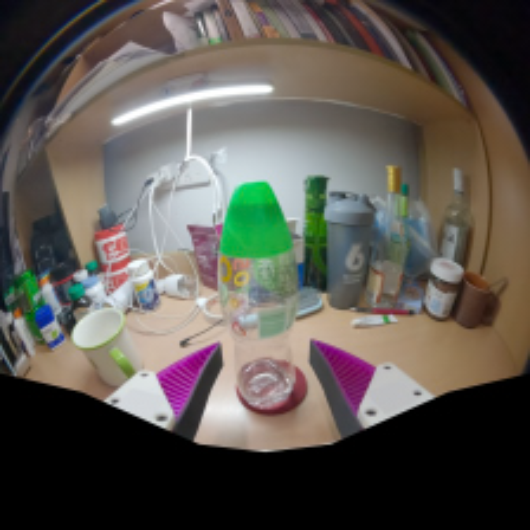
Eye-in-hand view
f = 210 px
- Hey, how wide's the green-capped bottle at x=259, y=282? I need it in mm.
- 55 millimeters
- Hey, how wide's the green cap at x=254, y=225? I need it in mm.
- 39 millimeters
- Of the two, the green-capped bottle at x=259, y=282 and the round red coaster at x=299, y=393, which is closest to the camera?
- the green-capped bottle
